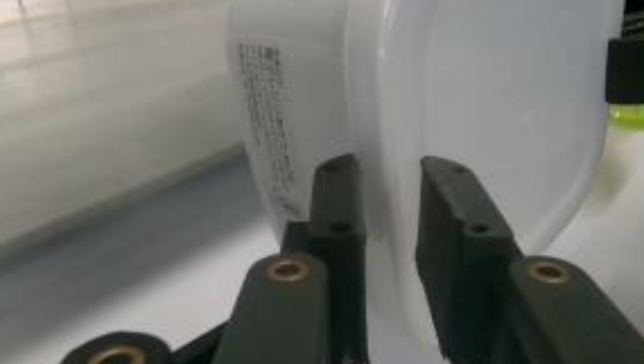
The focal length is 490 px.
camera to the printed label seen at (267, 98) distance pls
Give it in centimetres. 16.5
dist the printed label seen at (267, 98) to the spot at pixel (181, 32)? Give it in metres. 0.186
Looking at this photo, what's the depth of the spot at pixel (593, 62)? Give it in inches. 7.1
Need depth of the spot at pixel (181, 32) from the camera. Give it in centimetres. 32.4
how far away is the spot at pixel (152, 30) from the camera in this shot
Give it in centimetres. 31.9
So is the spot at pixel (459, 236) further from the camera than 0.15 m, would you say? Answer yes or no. No
